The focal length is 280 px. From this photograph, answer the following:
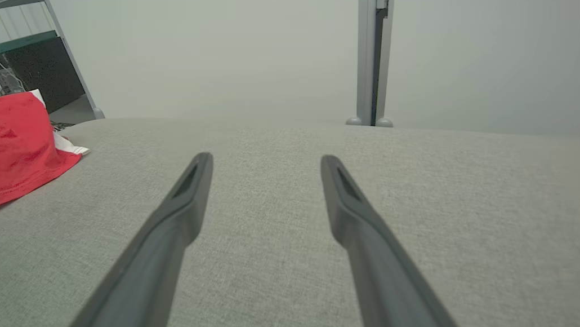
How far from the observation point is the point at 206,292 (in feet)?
0.641

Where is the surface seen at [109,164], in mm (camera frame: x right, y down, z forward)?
(-248, 1, 359)

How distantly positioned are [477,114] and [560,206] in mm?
422

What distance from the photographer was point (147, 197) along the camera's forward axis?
29.0 cm

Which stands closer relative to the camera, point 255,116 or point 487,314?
point 487,314

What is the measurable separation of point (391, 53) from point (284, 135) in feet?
1.141

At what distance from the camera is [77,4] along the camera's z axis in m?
0.745

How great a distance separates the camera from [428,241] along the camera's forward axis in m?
0.215

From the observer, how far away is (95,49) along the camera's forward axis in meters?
0.821

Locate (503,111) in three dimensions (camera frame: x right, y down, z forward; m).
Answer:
(0.434, -0.107, 0.576)

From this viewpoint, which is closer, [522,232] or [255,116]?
[522,232]

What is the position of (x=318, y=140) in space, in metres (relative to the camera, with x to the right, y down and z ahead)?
(0.037, -0.031, 0.367)

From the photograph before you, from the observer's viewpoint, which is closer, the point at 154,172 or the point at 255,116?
the point at 154,172

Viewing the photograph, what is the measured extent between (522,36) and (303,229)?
561 millimetres

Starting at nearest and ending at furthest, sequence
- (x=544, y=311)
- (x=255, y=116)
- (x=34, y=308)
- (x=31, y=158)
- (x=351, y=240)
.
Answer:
(x=351, y=240), (x=544, y=311), (x=34, y=308), (x=31, y=158), (x=255, y=116)

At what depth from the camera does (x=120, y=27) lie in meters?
0.746

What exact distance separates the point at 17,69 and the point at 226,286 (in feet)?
6.834

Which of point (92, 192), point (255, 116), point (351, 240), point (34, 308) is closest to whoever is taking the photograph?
point (351, 240)

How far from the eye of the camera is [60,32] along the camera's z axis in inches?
32.38

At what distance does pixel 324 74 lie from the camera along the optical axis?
647 millimetres

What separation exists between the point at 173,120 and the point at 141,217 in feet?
0.920

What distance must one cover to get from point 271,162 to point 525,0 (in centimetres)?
52.8

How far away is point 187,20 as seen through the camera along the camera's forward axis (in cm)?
67.4
